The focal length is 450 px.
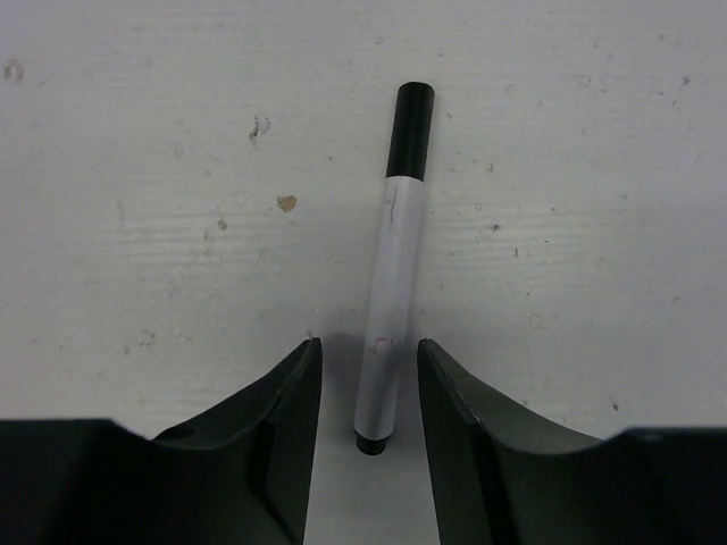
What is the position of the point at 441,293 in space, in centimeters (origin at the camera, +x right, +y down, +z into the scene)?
(2.4, 0.5, 15.4)

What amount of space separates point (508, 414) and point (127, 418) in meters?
0.140

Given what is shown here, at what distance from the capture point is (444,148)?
15.1 centimetres

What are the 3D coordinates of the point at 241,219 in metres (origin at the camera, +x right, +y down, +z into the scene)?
(-0.046, -0.021, 0.155)

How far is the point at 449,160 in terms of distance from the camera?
152 millimetres

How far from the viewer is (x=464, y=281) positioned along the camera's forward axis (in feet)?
0.503

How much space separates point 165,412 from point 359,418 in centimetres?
7.1

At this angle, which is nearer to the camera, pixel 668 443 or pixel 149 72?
pixel 668 443

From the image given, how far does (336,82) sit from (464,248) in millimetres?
71

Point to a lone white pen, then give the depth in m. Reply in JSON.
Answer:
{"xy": [386, 295], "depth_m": 0.152}

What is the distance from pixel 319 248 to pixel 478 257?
0.179 feet

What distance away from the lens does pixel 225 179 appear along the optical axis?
0.155 meters

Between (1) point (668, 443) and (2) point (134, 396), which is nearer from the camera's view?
(1) point (668, 443)

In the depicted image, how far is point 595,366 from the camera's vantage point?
0.153 m

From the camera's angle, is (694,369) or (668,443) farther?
(694,369)

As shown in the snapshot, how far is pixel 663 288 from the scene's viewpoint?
15.1cm

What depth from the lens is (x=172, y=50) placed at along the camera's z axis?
0.153m

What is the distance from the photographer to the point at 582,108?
0.149 meters
